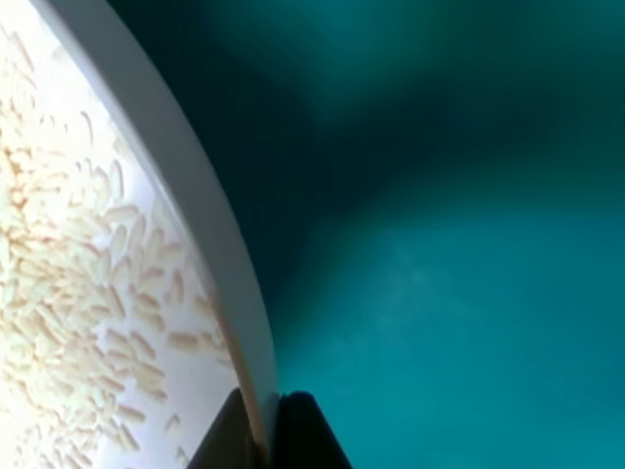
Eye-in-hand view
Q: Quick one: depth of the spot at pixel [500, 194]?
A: 11.0 centimeters
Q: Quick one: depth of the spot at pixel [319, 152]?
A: 11.6 centimeters
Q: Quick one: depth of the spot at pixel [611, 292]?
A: 11.3 centimeters
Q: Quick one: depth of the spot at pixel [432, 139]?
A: 10.9 centimeters
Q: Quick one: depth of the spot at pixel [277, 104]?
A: 11.4 centimeters
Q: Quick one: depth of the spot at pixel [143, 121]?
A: 7.3 centimeters
